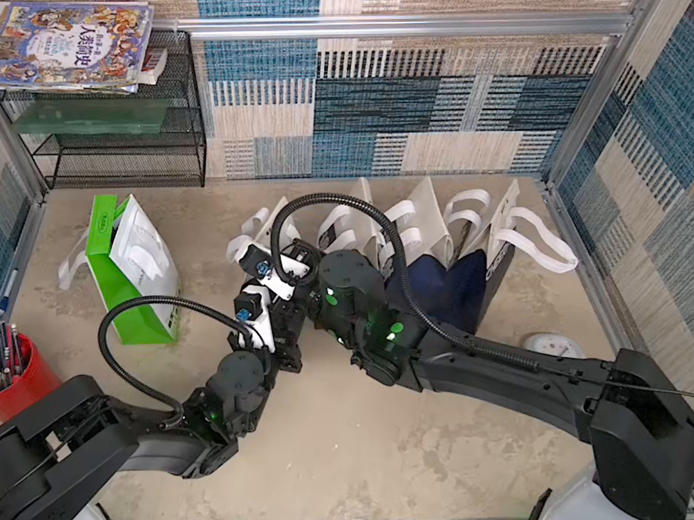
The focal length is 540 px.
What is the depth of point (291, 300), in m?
0.70
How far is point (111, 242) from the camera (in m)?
0.78
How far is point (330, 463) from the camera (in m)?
0.85
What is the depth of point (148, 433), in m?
0.54
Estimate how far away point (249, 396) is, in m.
0.65
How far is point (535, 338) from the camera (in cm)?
95.9
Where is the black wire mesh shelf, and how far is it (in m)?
(155, 133), 0.963 m
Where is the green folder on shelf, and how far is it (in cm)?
(70, 116), 100.0 cm
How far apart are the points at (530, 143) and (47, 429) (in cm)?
113.3
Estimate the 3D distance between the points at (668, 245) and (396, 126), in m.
0.54
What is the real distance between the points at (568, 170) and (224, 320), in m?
0.95
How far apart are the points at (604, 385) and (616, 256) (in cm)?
71.2
